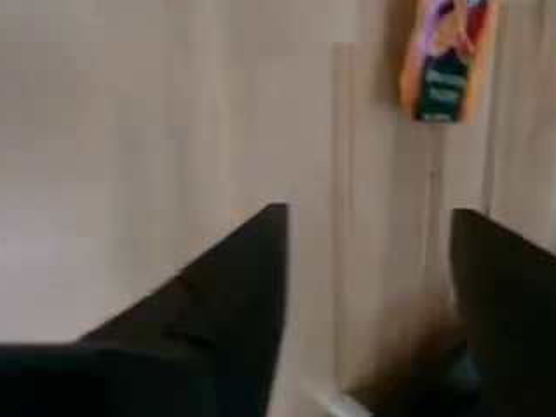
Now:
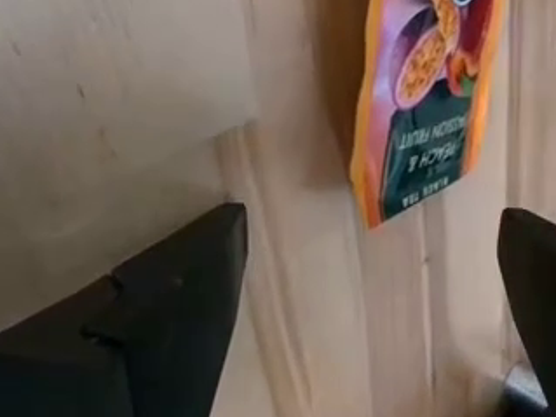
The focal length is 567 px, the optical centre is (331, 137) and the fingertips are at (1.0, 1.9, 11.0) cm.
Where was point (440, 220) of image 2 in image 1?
[441, 149]
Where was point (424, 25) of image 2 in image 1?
[447, 9]
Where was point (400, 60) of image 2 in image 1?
[432, 25]
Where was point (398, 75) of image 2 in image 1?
[430, 34]
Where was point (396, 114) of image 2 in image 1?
[427, 57]
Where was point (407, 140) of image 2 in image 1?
[431, 75]
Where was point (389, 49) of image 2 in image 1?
[427, 17]
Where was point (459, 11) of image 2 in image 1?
[467, 9]
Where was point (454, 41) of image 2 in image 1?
[462, 26]
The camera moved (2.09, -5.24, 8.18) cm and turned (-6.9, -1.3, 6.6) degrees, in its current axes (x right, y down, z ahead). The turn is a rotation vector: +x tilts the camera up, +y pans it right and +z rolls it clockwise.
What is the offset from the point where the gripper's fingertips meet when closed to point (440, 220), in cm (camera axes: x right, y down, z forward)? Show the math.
Match in image 1: (441, 149)
Lens distortion: small
With the camera's turn undone = (441, 149) rotated by (6.9, 1.3, -6.6) degrees = (452, 67)
Disparity in y = 67 − 220 = -153 px
Pixels from centre = 67 − 137 = -70 px
Depth = (focal length × move down − pixels from centre × move ahead) / disparity = (567 × (-5.24) − (-70) × 8.18) / (-153) = (-2971.08 − (-572.6)) / (-153) = -2398.48 / (-153) = 15.7 cm
Right of the camera = (x − centre x) × depth / focal length = (440 − 331) × 15.7 / 567 = 3.0 cm
Down from the camera = (y − centre y) × depth / focal length = (220 − 137) × 15.7 / 567 = 2.3 cm
From the fingertips = (right, down, depth) − fingertips = (3.0, 2.3, 15.7) − (1.0, 1.9, 11.0) = (2.0, 0.4, 4.7) cm
Between the fingers? no
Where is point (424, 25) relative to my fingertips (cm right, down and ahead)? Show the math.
Match in image 1: (447, 9)
Lens distortion: small
With the camera's turn undone = (447, 9) rotated by (6.9, 1.3, -6.6) degrees = (445, -80)
Disparity in y = -80 − 25 = -105 px
Pixels from centre = -80 − 137 = -217 px
Depth = (focal length × move down − pixels from centre × move ahead) / disparity = (567 × (-5.24) − (-217) × 8.18) / (-105) = (-2971.08 − (-1775.06)) / (-105) = -1196.02 / (-105) = 11.4 cm
Right of the camera = (x − centre x) × depth / focal length = (424 − 331) × 11.4 / 567 = 1.9 cm
Down from the camera = (y − centre y) × depth / focal length = (25 − 137) × 11.4 / 567 = -2.3 cm
From the fingertips = (right, down, depth) − fingertips = (1.9, -2.3, 11.4) − (1.0, 1.9, 11.0) = (0.9, -4.2, 0.4) cm
Between the fingers? no
